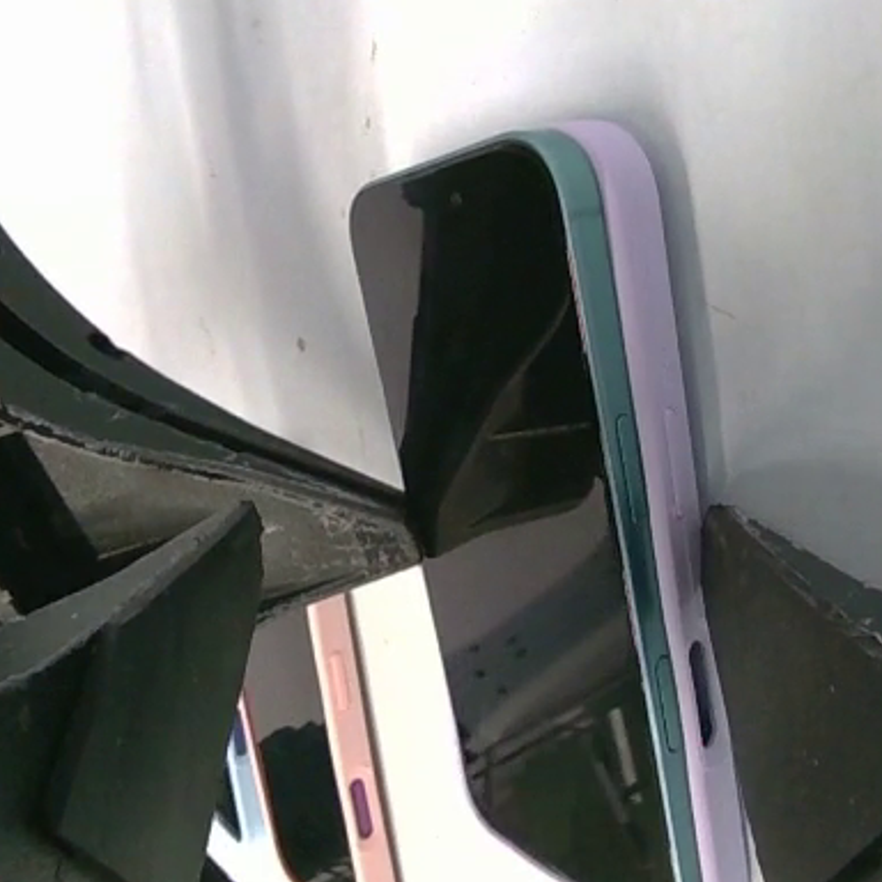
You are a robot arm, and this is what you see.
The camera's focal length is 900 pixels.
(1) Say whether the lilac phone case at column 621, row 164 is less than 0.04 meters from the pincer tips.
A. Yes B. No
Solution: B.
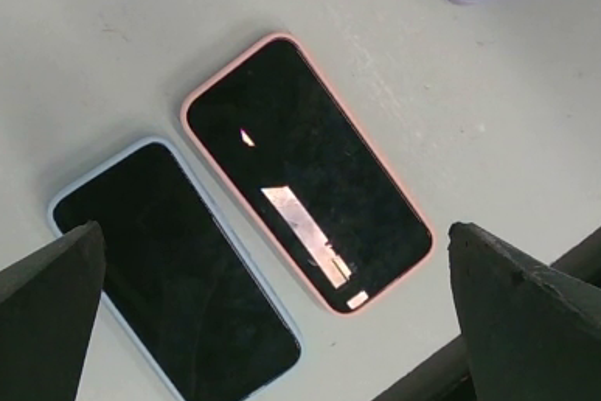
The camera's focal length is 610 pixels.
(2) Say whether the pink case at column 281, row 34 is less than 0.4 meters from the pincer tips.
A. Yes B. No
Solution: A.
